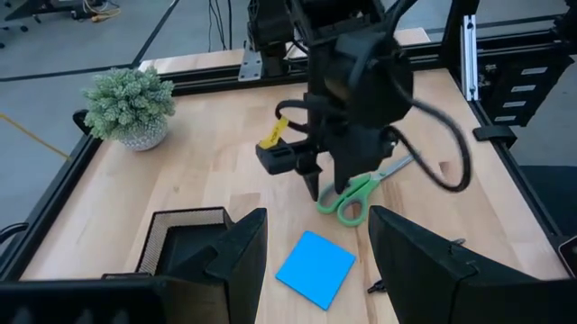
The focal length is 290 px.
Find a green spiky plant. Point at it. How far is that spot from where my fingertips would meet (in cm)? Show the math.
Where the fingertips would meet: pixel (317, 216), depth: about 11.0 cm
Green spiky plant: pixel (131, 100), depth: about 48.5 cm
Ahead = object depth - fingertip depth = 48.5 - 11.0 = 37.5 cm
Right of the fingertips: about -27.7 cm
Down from the fingertips: about -12.8 cm
Total distance = sqrt(ahead^2 + right^2 + down^2) = sqrt(37.5^2 + (-27.7)^2 + (-12.8)^2) = 48.3 cm
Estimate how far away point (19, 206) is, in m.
1.70
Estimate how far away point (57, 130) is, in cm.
214.5
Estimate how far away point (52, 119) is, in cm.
225.8
